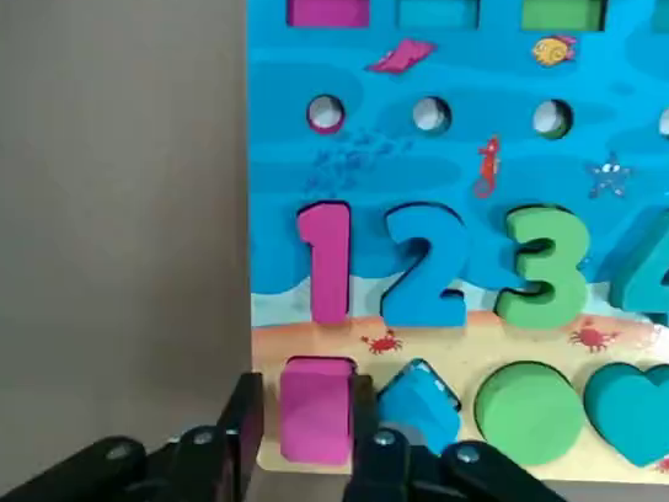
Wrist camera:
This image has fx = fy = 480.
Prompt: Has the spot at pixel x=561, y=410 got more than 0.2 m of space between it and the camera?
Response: Nope

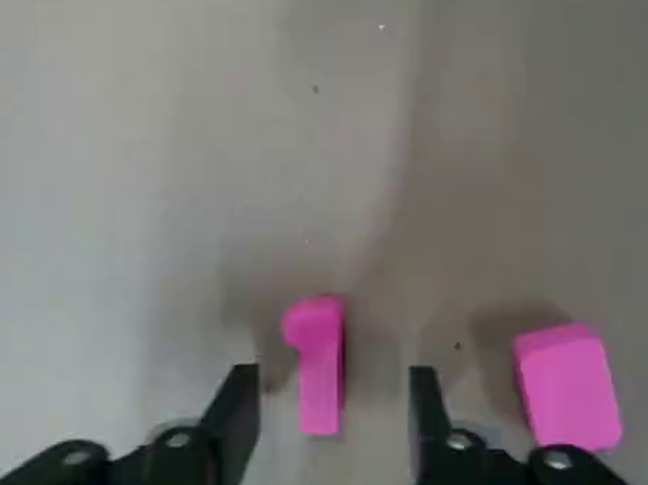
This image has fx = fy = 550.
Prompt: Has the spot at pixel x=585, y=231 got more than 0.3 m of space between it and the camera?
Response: Nope

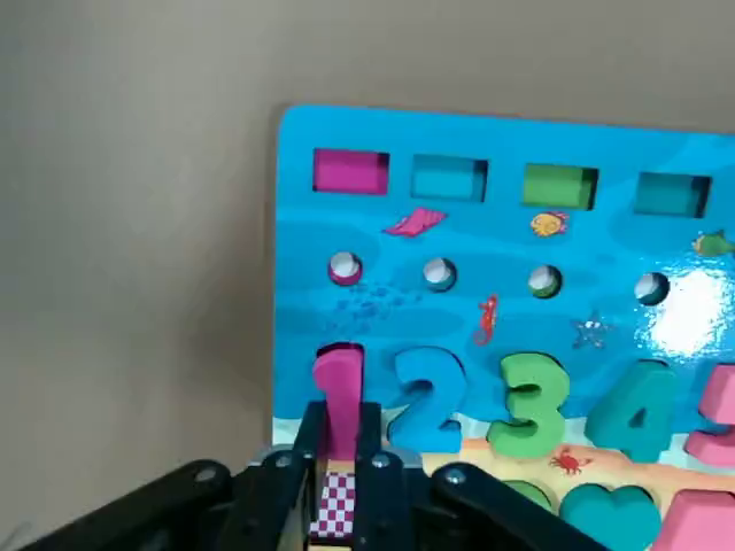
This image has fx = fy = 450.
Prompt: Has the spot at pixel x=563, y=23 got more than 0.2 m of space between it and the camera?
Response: Nope

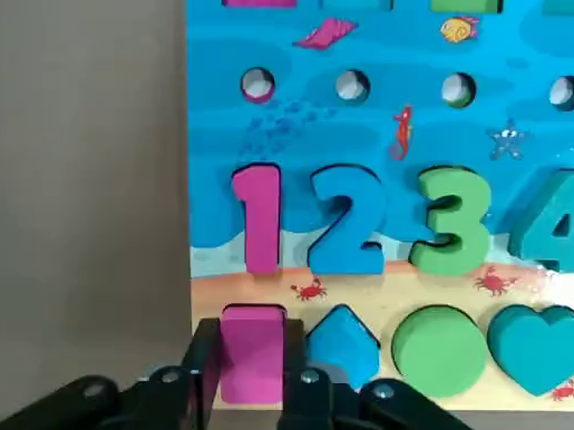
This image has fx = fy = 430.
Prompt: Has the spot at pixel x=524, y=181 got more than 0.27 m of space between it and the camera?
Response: Nope

